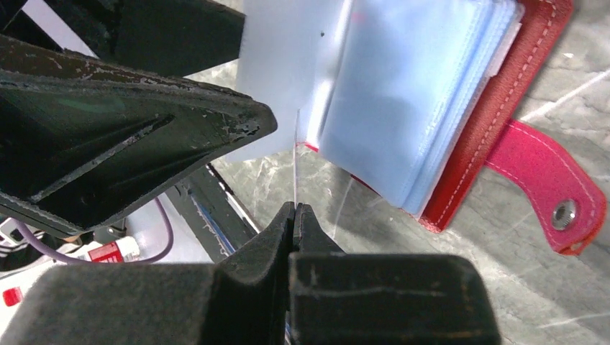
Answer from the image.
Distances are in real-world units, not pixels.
From the spot at x=105, y=168 to the spot at x=471, y=144 it is 141 mm.
The camera's distance to the spot at x=64, y=59 comes out to 83 mm.
The distance between the lens and the spot at x=105, y=168 is 110 mm.
The estimated depth of the spot at x=454, y=136 from the camera is 128 mm.
The depth at the spot at x=471, y=144 is 128 mm.
